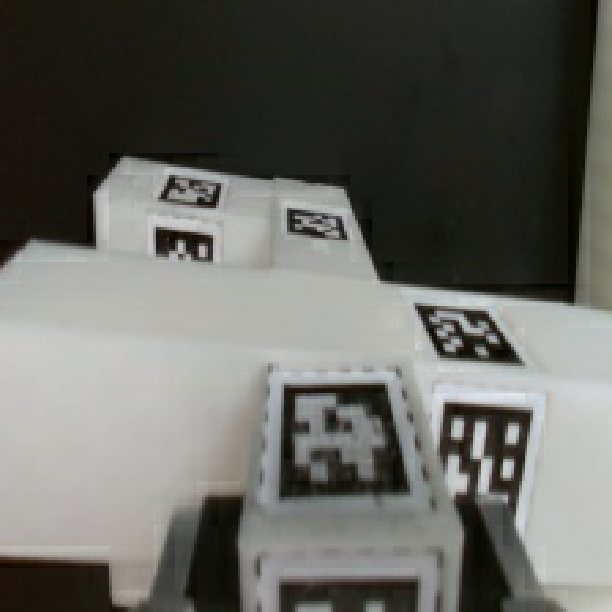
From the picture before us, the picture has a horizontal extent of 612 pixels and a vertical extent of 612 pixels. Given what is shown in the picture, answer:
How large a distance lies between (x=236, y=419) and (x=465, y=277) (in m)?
0.136

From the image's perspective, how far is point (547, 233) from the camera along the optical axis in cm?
19.2

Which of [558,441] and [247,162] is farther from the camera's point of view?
[247,162]

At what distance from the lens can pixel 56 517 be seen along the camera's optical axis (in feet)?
0.308

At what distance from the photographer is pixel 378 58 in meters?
0.175

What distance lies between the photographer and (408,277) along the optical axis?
0.635ft

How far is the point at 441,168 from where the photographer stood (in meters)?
0.185

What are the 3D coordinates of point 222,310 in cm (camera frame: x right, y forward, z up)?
(-2.0, 9.8, -0.1)

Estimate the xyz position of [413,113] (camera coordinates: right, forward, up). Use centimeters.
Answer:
(4.3, 18.0, 4.4)

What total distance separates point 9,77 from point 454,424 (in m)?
0.180

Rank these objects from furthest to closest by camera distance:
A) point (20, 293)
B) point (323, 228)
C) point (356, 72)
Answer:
point (356, 72) → point (323, 228) → point (20, 293)

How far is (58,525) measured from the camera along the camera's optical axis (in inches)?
3.71

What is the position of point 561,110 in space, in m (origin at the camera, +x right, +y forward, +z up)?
(0.106, 0.183, 0.045)

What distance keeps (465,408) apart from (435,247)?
0.110 m

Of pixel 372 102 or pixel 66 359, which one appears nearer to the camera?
pixel 66 359

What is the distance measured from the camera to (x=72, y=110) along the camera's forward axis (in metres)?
0.173

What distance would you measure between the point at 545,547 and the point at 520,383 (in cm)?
2.5

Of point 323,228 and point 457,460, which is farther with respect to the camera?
point 323,228

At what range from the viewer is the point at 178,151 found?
17.8cm

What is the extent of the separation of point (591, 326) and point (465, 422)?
0.049 meters

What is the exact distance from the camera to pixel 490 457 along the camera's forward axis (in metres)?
0.092

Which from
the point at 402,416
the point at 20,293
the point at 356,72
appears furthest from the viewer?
the point at 356,72

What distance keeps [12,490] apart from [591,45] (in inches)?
8.48
